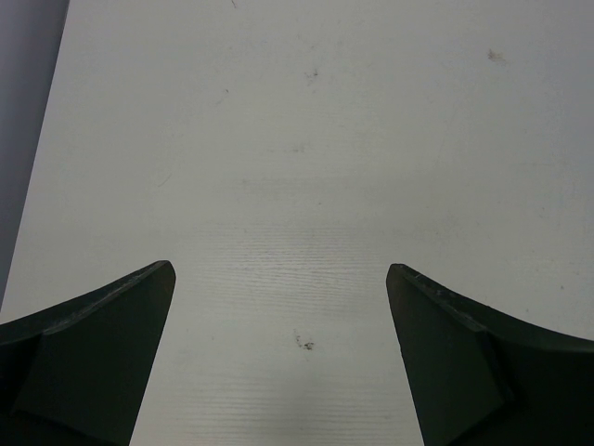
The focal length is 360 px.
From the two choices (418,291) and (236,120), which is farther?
(236,120)

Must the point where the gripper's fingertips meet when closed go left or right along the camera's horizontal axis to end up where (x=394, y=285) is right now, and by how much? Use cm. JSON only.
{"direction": "right", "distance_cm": 4.5}

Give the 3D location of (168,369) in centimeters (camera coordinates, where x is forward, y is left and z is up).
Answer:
(31.3, 10.8, -12.1)

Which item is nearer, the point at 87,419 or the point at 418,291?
the point at 87,419

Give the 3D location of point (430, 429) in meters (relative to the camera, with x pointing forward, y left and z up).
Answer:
(0.104, -0.040, -0.058)

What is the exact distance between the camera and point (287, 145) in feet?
1.177

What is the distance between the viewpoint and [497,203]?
0.336 m

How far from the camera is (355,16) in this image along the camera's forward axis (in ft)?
1.292

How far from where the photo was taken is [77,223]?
348mm

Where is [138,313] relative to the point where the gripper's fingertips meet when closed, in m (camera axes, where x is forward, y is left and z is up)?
(-0.032, 0.045, -0.010)

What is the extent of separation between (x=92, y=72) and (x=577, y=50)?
1.683 ft

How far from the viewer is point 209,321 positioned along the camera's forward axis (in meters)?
0.321

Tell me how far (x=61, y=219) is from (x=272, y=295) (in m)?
0.220

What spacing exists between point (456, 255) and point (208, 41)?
1.112 feet

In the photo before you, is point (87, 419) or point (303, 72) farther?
point (303, 72)

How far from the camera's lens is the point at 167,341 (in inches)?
12.53

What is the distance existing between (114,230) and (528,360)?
0.355 meters

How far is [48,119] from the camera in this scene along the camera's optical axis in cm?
37.8

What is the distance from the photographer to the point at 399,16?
0.391m

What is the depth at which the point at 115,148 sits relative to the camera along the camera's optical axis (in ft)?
1.202

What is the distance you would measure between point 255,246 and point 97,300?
23.8 cm

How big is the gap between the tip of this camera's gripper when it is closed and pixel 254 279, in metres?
0.183

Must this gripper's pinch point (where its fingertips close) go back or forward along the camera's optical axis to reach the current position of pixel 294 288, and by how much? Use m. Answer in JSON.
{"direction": "forward", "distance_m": 0.175}

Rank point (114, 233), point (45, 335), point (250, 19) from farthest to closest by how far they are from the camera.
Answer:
1. point (250, 19)
2. point (114, 233)
3. point (45, 335)

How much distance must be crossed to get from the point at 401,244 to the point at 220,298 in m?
0.171

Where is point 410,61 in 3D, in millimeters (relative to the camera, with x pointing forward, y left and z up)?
(377, -123, 175)

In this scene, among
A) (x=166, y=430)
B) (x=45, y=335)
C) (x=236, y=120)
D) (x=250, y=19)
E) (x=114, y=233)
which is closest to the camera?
(x=45, y=335)
